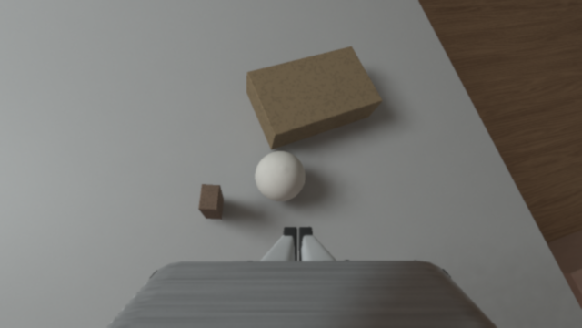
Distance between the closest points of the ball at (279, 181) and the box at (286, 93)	15 millimetres
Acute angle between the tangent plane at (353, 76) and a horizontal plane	0°
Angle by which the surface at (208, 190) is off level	0°
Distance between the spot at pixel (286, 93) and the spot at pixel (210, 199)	157 millimetres
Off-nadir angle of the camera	22°
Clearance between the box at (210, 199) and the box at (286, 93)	84 millimetres
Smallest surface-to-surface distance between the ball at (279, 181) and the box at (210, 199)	38 millimetres
